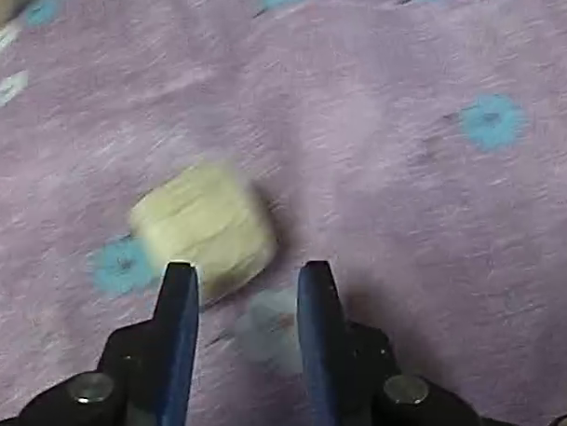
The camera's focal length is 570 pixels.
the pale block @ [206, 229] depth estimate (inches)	5.6
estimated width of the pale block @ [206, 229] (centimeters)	3.4
